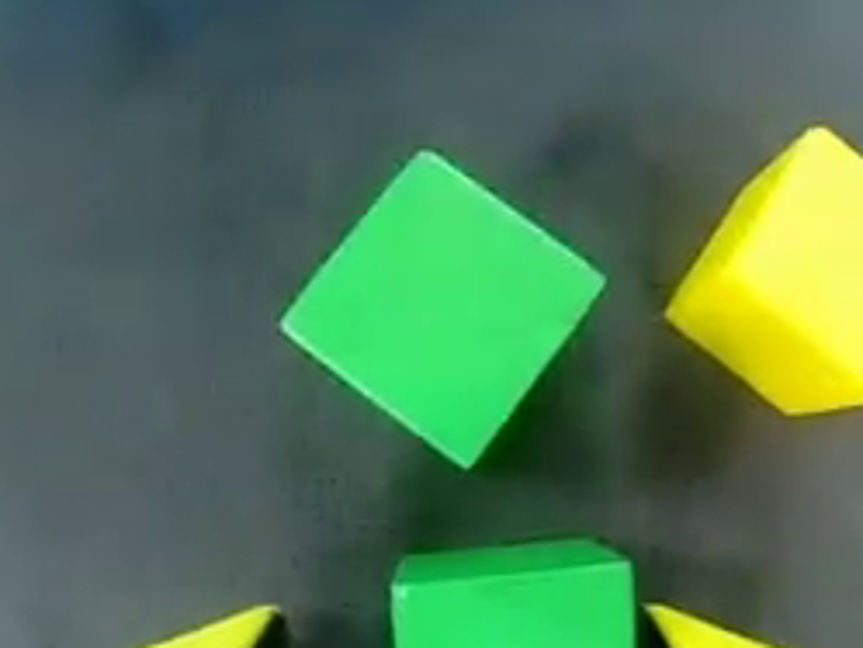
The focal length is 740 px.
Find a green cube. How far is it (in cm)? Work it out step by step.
Pixel: (445, 303)
Edge pixels: (351, 236), (537, 375)
Size in the image = sqrt((537 - 351)^2 + (375 - 236)^2) = 232 px
Physical size ≈ 2.8 cm
Depth = focal length * physical size / size in the image = 740 * 2.8 / 232 = 8.9 cm
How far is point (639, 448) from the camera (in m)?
0.112
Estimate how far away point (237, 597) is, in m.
0.106
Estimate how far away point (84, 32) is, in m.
0.120
